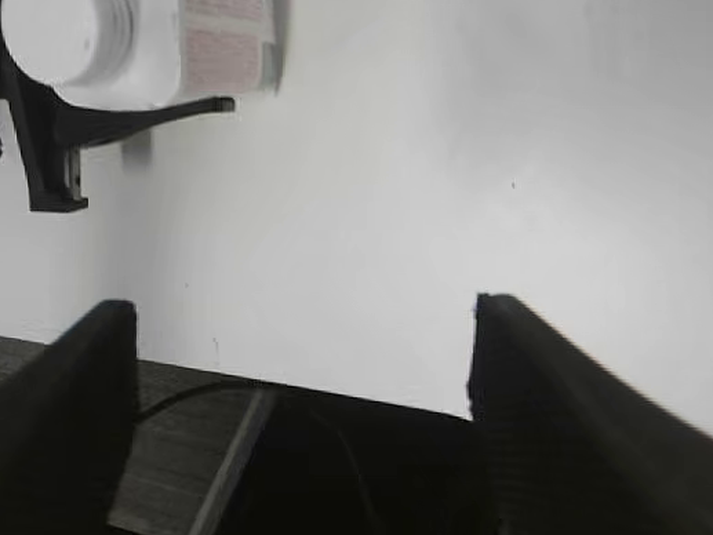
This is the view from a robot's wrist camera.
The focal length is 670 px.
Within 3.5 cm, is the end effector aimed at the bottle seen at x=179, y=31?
no
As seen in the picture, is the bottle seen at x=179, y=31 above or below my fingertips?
above
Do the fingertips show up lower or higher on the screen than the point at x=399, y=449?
higher
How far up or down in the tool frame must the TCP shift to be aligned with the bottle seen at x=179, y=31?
3.0 cm up
